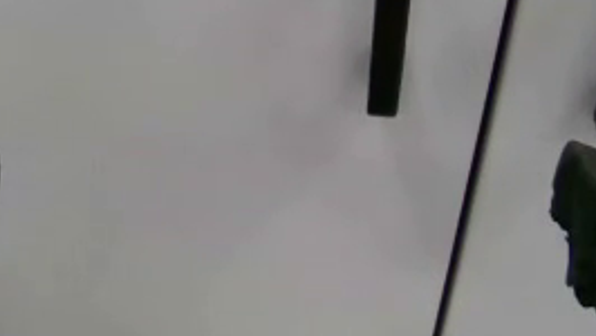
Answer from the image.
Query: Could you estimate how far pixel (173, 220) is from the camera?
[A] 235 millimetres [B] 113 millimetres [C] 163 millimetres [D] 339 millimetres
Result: D
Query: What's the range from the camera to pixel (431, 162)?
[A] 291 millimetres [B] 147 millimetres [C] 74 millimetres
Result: A
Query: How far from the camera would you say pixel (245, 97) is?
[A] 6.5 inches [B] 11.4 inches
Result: B
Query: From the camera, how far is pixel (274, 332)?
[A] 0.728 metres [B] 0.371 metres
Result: B
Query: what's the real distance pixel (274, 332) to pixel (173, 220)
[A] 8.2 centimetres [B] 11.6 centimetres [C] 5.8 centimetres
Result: A
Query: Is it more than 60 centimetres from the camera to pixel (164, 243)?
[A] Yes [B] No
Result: B
